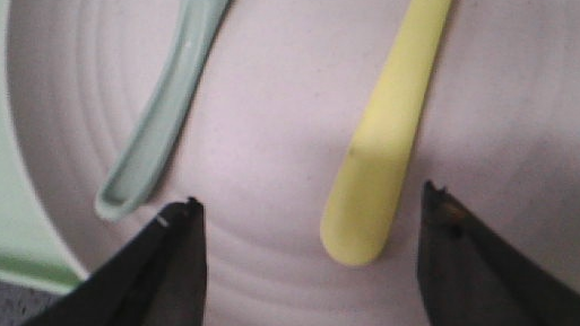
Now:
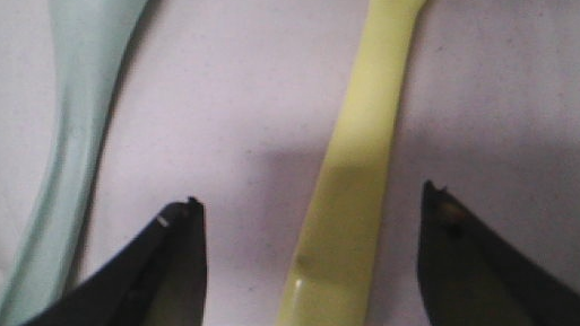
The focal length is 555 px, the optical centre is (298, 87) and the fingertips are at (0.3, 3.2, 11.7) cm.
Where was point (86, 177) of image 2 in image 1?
[192, 79]
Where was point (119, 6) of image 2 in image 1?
out of view
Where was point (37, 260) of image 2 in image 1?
[148, 138]
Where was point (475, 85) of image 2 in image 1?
[499, 36]
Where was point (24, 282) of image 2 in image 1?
[135, 155]
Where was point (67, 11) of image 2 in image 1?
out of view
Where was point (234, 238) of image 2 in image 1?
[300, 137]
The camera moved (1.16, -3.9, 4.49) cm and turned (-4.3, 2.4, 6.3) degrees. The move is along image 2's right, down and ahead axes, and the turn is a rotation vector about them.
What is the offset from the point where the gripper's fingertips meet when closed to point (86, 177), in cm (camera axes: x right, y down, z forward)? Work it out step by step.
In image 1: (192, 79)
Lens distortion: small
Without the rotation = (192, 79) rotated by (4.3, -2.4, -6.3) degrees = (165, 50)
Parallax in y = 50 - 177 = -127 px
Pixels from centre = 50 - 87 = -37 px
Depth = (focal length * move down - pixels from centre * move ahead) / parallax = (555 * (-3.9) - (-37) * 4.49) / (-127) = (-2164.5 - (-166.13)) / (-127) = -1998.37 / (-127) = 15.7 cm
Right of the camera = (x - centre x) * depth / focal length = (86 - 298) * 15.7 / 555 = -6.0 cm
Down from the camera = (y - centre y) * depth / focal length = (177 - 87) * 15.7 / 555 = 2.5 cm
Offset = (right, down, depth) - fingertips = (-6.0, 2.5, 15.7) - (0.3, 3.2, 11.7) = (-6.3, -0.7, 4.0) cm
If I closed now, would that point be between the fingertips? no
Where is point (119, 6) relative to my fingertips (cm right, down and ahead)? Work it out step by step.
In image 1: out of view, so can't triangulate
Depth by eye ~ 14.9 cm
Right of the camera = (x - centre x) * depth / focal length = (119 - 298) * 14.9 / 555 = -4.8 cm
Down from the camera = (y - centre y) * depth / focal length = (6 - 87) * 14.9 / 555 = -2.2 cm
Offset = (right, down, depth) - fingertips = (-4.8, -2.2, 14.9) - (0.3, 3.2, 11.7) = (-5.1, -5.4, 3.2) cm
If I closed now, would that point be between the fingertips? no
